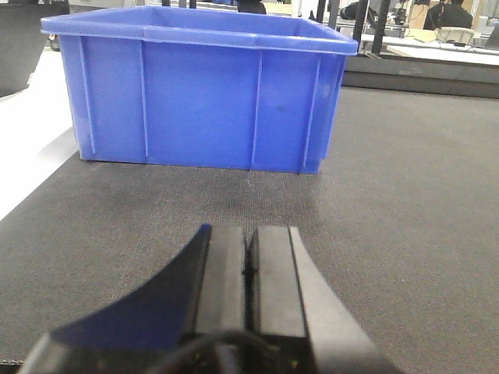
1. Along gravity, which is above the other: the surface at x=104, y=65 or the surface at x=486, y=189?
the surface at x=104, y=65
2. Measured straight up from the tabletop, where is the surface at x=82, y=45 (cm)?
14.7cm
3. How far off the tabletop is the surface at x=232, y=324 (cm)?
15.6cm
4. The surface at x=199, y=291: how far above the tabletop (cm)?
15.6cm
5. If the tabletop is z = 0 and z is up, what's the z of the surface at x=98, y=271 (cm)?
0.0cm
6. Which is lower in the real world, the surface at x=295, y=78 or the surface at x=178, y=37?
the surface at x=295, y=78
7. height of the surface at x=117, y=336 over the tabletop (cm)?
16.0cm
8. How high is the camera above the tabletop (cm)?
21.2cm
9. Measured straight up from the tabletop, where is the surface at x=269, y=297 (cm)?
15.4cm
